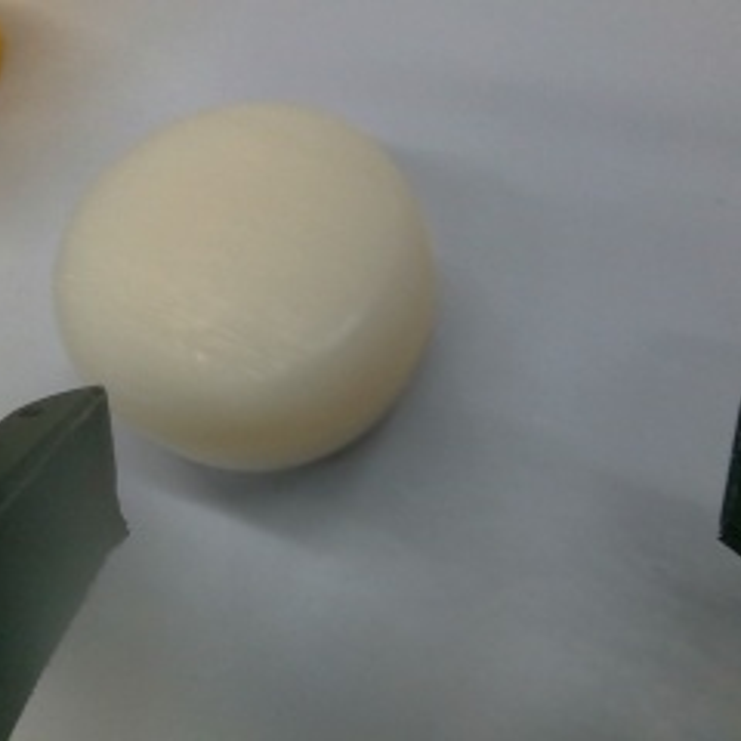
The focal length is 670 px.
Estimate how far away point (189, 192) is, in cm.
11.7
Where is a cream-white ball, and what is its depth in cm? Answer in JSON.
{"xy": [245, 285], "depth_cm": 10.9}
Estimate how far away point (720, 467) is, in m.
0.122
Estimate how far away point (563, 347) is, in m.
0.135
